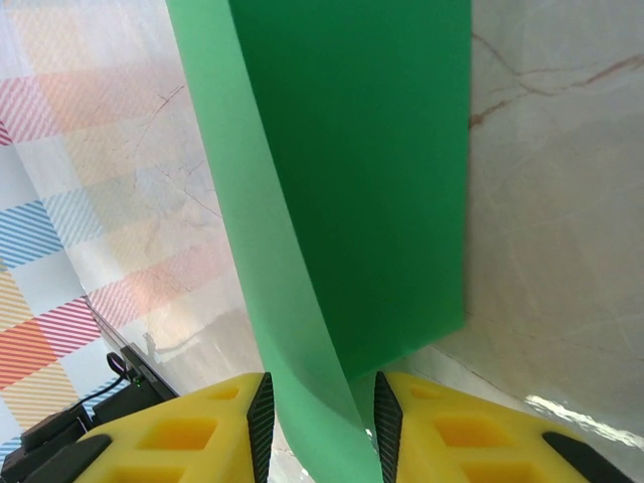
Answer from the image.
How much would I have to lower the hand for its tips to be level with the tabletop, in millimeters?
29 mm
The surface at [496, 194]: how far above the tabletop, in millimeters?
0 mm
